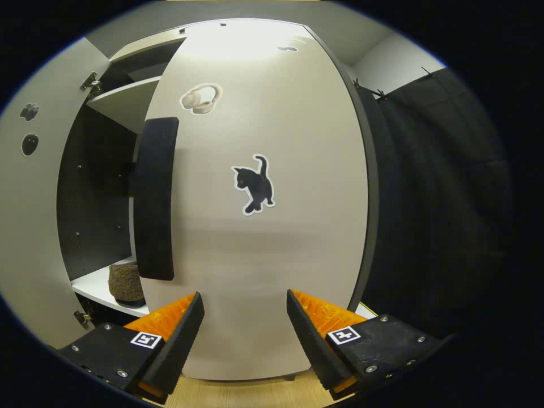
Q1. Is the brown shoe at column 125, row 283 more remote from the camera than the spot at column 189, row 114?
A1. Yes

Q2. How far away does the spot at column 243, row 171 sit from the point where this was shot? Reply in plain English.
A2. The estimated depth of the spot at column 243, row 171 from the camera is 0.158 meters.

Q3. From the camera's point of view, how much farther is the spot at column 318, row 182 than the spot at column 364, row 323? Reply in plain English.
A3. The spot at column 318, row 182 is farther from the camera than the spot at column 364, row 323 by 0.106 meters.

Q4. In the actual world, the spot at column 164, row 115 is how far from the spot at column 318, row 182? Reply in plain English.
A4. The actual distance between the spot at column 164, row 115 and the spot at column 318, row 182 is close to 0.176 meters.

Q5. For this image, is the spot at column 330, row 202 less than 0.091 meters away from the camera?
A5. No

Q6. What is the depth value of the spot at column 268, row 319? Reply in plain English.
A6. From the viewpoint of this photo, the spot at column 268, row 319 is 0.161 meters away.

